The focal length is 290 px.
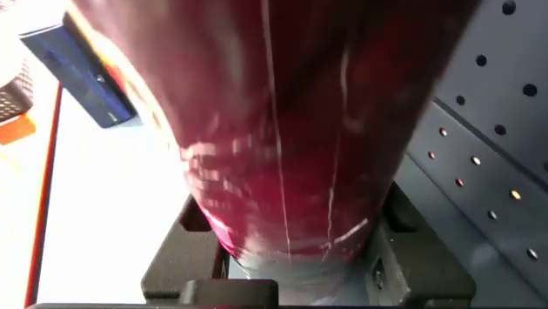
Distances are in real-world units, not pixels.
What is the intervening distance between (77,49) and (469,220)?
1.075 ft

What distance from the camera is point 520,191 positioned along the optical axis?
0.508 feet

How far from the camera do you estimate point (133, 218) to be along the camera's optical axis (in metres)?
0.237

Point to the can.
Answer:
(290, 129)

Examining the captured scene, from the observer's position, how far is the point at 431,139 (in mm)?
204

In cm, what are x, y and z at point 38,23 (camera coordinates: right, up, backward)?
(-18.3, 10.2, -21.9)

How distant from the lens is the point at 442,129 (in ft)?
0.639

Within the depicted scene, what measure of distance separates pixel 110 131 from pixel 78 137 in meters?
0.035

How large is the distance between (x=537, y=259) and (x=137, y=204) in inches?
11.02

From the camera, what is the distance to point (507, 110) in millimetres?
146

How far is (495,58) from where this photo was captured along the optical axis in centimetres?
14.3

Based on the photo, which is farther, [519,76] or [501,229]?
[501,229]

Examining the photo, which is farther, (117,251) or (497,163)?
(117,251)

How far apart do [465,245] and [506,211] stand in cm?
3.4

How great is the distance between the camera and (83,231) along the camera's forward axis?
0.772ft

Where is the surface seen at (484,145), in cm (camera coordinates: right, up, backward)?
(12.3, 0.5, -16.7)

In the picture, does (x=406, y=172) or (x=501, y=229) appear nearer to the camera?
(x=501, y=229)

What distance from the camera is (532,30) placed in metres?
0.126
